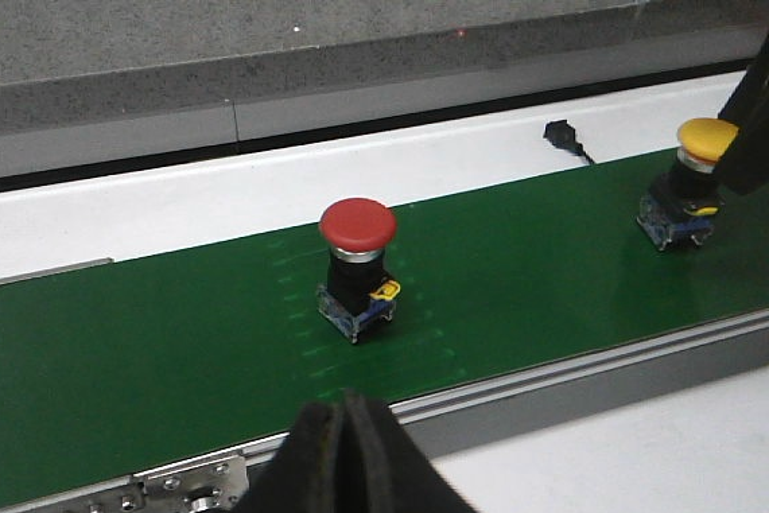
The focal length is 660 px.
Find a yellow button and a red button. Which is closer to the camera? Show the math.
Yellow button: at (705, 138), depth ≈ 36.4 cm
Red button: at (357, 225), depth ≈ 32.1 cm
Depths: 32.1 < 36.4
Closer to the camera: red button
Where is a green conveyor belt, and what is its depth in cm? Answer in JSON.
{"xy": [129, 366], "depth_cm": 35.9}
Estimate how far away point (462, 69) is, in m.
0.589
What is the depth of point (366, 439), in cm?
10.1
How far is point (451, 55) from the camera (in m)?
0.576
